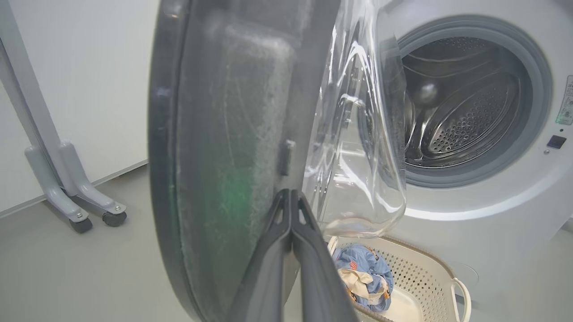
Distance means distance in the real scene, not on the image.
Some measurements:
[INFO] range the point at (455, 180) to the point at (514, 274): 27.1 centimetres.
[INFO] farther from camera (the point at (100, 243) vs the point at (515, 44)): The point at (100, 243).
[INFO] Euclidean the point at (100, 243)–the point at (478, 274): 102.9 centimetres.
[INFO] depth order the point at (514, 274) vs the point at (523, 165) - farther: The point at (514, 274).
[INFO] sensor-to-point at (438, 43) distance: 39.4 centimetres.
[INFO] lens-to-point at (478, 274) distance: 52.5 centimetres.
